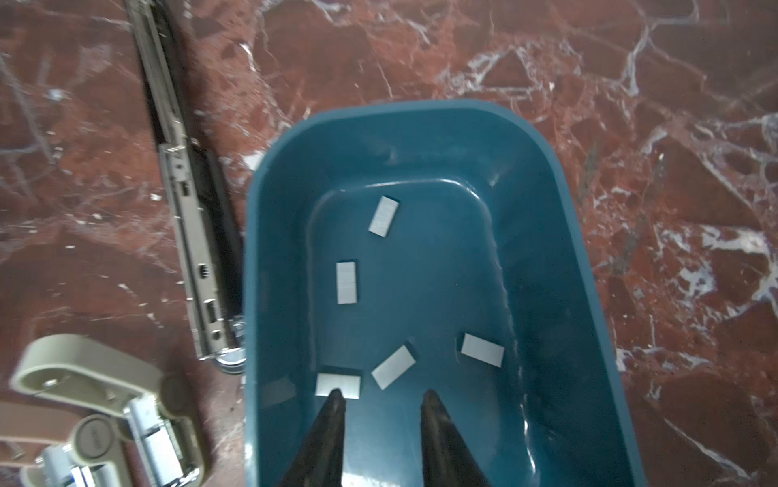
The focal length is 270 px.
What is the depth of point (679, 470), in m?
0.18
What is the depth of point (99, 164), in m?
0.21
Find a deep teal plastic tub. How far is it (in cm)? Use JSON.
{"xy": [479, 262], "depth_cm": 19.5}
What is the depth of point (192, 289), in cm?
16.2
